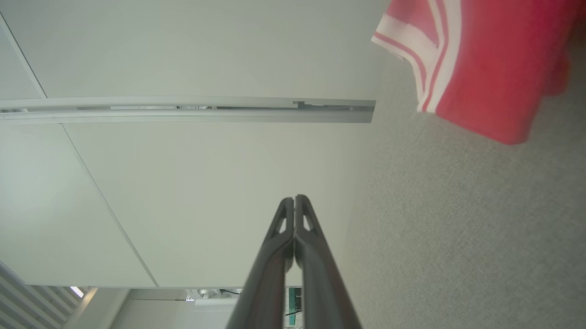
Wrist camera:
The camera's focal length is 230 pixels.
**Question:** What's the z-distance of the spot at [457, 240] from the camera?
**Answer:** about 7.0 inches

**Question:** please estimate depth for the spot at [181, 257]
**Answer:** about 42.5 inches

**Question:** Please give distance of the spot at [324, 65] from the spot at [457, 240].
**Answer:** about 22.8 inches

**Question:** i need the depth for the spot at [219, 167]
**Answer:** about 31.6 inches

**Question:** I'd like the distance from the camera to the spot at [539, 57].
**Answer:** about 4.2 inches

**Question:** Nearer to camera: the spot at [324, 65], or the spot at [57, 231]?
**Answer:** the spot at [324, 65]

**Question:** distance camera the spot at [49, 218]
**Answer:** about 37.8 inches

